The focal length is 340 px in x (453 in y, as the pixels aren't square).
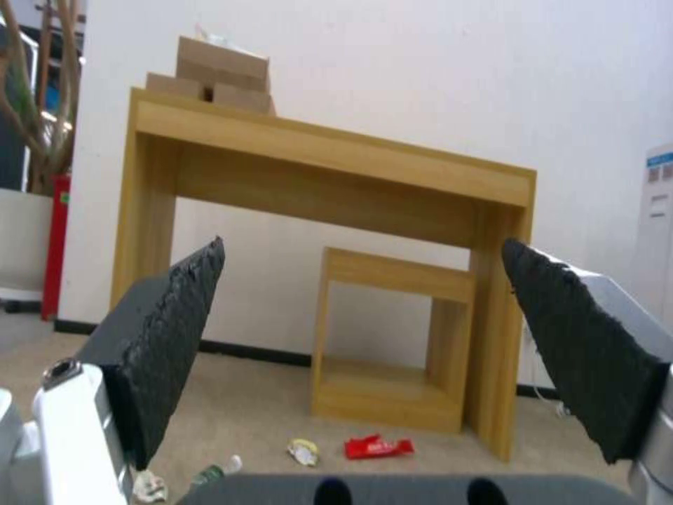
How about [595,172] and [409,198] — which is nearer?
[409,198]

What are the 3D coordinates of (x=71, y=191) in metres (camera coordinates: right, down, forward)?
(-1.272, -0.216, 1.604)

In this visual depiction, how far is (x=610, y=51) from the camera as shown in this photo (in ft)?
6.166

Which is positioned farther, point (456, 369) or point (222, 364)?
point (222, 364)

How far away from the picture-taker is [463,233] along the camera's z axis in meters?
1.518

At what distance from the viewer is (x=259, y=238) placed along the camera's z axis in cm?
171.9

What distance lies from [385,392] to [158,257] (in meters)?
0.964

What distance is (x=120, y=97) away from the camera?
162.5cm

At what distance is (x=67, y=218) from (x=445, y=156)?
1722 millimetres

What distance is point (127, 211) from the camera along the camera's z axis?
103.5cm

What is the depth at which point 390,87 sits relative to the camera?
1755 millimetres

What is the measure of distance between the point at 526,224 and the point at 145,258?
52.69 inches

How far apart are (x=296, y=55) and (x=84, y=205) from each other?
1.168 m

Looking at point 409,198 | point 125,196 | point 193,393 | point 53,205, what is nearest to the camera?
point 125,196

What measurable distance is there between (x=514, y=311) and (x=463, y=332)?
0.687ft

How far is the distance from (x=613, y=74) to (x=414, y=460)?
1.979 metres

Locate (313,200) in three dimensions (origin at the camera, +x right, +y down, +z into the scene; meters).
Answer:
(-0.100, -0.162, 1.437)

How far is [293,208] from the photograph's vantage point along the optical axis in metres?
1.432

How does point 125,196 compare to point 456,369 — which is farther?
point 456,369

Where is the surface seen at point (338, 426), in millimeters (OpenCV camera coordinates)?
(3, 468, 1207)

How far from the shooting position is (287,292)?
1726mm

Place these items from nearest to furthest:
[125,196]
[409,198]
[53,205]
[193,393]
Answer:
[125,196] → [193,393] → [409,198] → [53,205]

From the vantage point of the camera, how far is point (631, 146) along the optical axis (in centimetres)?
190.7
